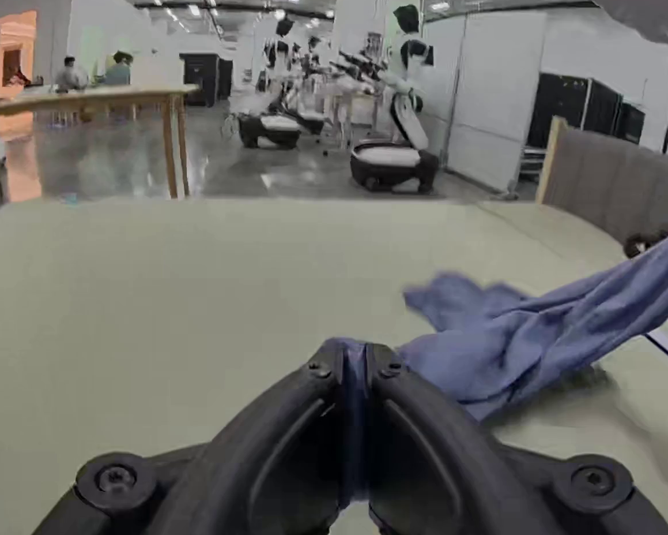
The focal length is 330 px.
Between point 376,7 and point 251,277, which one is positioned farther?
point 376,7

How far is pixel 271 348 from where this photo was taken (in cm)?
43.8

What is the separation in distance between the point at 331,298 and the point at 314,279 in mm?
61

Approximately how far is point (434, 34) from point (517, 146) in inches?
71.79

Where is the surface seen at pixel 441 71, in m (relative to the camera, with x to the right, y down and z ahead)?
(1.212, -2.169, 3.073)

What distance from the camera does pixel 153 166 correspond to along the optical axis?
2689 mm

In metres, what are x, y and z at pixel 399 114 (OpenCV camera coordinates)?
(0.513, -1.197, 2.349)

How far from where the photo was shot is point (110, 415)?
0.30m

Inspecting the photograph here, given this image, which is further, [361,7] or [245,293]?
[361,7]

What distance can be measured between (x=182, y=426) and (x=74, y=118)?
6654mm

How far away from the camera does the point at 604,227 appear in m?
0.90

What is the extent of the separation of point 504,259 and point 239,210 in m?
0.69

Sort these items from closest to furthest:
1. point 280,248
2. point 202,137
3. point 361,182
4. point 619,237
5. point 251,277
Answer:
point 251,277 → point 280,248 → point 619,237 → point 361,182 → point 202,137

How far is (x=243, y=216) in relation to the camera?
0.81 metres

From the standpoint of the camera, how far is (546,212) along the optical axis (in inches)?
41.95

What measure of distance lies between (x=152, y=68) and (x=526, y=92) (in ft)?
9.22

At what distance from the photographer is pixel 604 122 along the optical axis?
3009 millimetres

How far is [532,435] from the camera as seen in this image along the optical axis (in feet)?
1.05

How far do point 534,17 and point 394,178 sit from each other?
1936 millimetres

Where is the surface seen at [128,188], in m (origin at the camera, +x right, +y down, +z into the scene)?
(-1.596, -0.538, 2.171)

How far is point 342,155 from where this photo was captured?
357.4 centimetres

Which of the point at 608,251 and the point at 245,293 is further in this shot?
the point at 608,251

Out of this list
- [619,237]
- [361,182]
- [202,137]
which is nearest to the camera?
[619,237]
